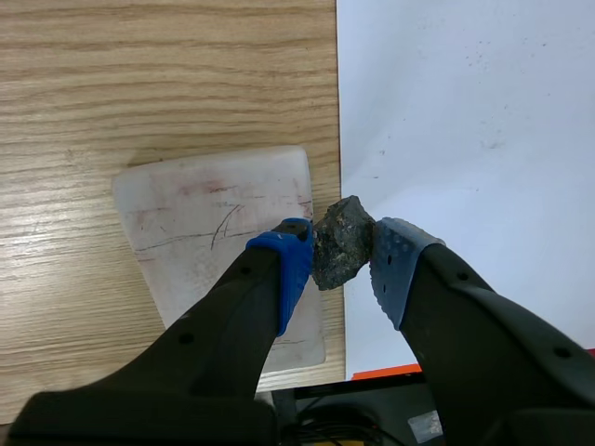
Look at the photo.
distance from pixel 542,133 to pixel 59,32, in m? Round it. ~0.15m
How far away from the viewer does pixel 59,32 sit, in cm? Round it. ~9cm
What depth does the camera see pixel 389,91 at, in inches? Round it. ~4in
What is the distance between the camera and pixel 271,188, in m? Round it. ~0.11m
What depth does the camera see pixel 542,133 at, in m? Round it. ~0.12m
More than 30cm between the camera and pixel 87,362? no
